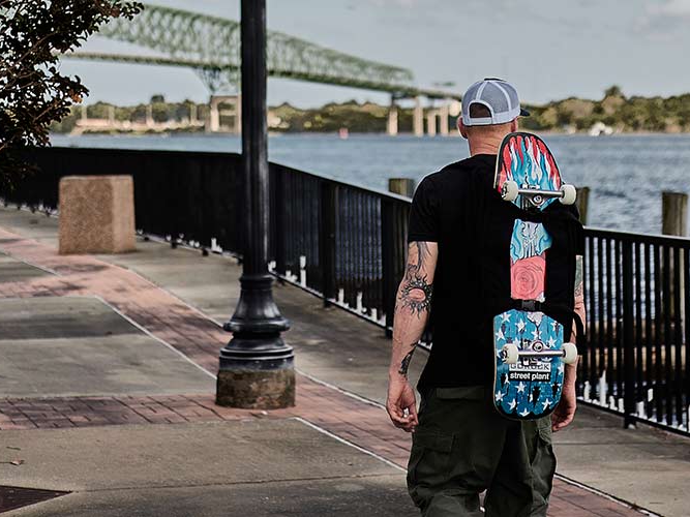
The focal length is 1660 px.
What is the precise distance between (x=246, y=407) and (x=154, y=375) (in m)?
1.36

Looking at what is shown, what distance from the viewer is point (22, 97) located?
22.4ft

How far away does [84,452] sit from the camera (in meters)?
8.11

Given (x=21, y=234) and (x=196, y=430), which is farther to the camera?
(x=21, y=234)

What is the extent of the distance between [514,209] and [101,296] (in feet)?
32.7

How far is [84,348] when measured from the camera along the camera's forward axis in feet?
38.2

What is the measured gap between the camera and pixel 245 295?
965 centimetres

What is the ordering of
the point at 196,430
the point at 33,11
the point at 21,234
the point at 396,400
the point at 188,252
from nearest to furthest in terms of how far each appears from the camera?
the point at 396,400 < the point at 33,11 < the point at 196,430 < the point at 188,252 < the point at 21,234

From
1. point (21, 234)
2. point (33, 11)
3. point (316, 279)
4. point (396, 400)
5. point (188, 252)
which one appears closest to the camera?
point (396, 400)

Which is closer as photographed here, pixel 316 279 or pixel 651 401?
pixel 651 401

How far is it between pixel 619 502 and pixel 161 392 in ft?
11.8

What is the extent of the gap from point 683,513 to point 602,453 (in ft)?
4.98

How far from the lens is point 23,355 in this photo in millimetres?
11274

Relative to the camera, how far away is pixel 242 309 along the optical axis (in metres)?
9.63

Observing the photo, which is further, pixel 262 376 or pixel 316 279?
pixel 316 279

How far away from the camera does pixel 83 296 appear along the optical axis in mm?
14511

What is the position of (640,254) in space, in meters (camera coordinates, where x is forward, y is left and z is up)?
(9.27, -1.66, 0.02)

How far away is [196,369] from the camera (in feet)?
35.9

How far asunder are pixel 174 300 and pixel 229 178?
4298 millimetres

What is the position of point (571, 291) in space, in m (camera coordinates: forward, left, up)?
(5.10, -0.70, -0.10)

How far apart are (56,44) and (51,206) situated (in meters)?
21.8

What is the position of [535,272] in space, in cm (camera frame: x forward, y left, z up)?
(500, -58, -4)

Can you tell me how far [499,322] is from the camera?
495cm
